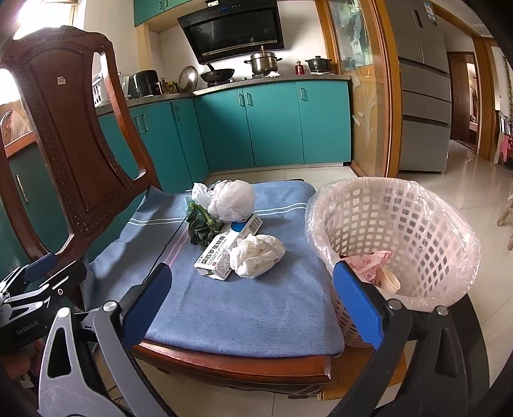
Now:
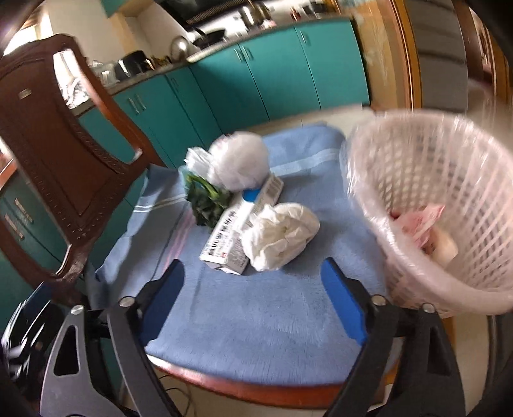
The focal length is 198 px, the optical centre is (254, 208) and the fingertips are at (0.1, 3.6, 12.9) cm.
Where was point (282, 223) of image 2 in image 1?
[260, 245]
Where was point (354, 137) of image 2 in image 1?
[319, 195]
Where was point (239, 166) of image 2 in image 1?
[234, 204]
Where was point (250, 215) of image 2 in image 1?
[237, 239]
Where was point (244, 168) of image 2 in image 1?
[236, 206]
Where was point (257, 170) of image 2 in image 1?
[245, 210]
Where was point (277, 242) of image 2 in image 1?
[255, 257]
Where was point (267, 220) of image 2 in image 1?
[250, 242]
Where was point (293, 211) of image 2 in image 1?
[268, 239]
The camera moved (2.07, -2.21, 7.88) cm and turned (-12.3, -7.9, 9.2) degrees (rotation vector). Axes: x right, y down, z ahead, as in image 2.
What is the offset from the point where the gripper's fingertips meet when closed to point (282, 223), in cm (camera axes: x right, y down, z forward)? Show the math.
In image 1: (260, 245)
Lens distortion: small
With the camera's turn undone = (260, 245) rotated by (12.3, 7.9, -9.2) degrees = (290, 199)
Disparity in y = 199 − 223 = -24 px
Pixels from centre = 199 − 208 = -9 px
Depth = (focal length × move down − pixels from centre × move ahead) / disparity = (198 × (-2.21) − (-9) × 7.88) / (-24) = (-437.58 − (-70.92)) / (-24) = -366.66 / (-24) = 15.3 cm
Right of the camera = (x − centre x) × depth / focal length = (282 − 254) × 15.3 / 198 = 2.2 cm
Down from the camera = (y − centre y) × depth / focal length = (223 − 208) × 15.3 / 198 = 1.2 cm
From the fingertips = (right, down, depth) − fingertips = (2.2, 1.2, 15.3) − (0.1, 3.6, 12.9) = (2.1, -2.4, 2.4) cm
Between the fingers? no
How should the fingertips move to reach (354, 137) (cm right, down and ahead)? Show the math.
In image 1: (319, 195)
Lens distortion: too large to triangulate
Depth by eye ≈ 18.9 cm
Right of the camera ≈ 11.1 cm
Down from the camera ≈ -7.9 cm
From the fingertips = (right, down, depth) − fingertips = (11.1, -7.9, 18.9) − (0.1, 3.6, 12.9) = (11.0, -11.5, 6.0) cm
Between the fingers? no
